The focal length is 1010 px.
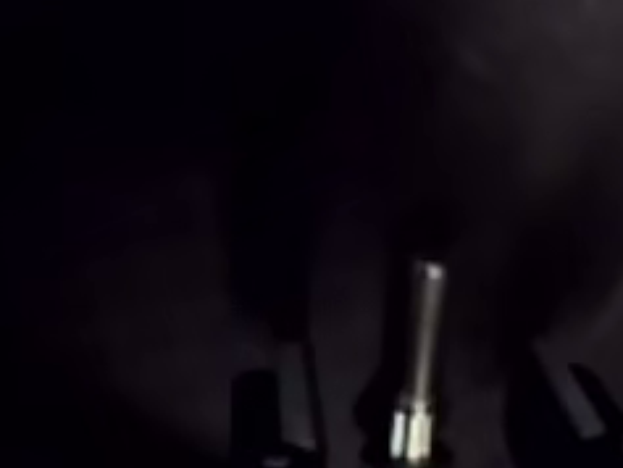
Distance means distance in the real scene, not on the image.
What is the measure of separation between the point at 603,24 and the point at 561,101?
0.015 metres

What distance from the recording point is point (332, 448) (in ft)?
0.630

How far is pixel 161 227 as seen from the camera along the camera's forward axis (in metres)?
0.169

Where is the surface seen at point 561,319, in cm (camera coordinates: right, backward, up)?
(4.6, -18.1, -1.5)

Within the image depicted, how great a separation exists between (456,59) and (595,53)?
0.023 m

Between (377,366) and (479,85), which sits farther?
(377,366)

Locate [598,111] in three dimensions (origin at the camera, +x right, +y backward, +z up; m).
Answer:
(0.048, -0.163, 0.020)

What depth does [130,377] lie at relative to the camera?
0.182 meters

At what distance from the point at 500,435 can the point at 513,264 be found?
0.039 metres

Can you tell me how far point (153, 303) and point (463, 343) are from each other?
0.186ft

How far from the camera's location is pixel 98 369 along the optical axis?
18.1 cm

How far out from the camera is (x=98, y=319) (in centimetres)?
17.6

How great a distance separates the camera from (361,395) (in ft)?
0.614

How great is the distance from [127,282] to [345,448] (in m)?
0.054

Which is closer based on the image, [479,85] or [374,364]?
[479,85]

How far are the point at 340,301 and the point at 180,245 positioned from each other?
0.030 metres

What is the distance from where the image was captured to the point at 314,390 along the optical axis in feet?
0.606

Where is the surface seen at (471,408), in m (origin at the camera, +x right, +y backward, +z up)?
(0.031, -0.190, -0.033)

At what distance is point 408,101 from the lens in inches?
6.33

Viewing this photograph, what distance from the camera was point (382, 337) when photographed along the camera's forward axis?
181mm
